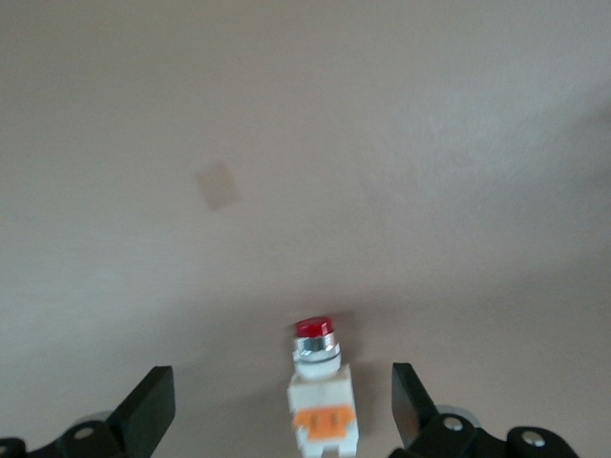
For alignment with the red button at (317,326), the direction of travel is right.
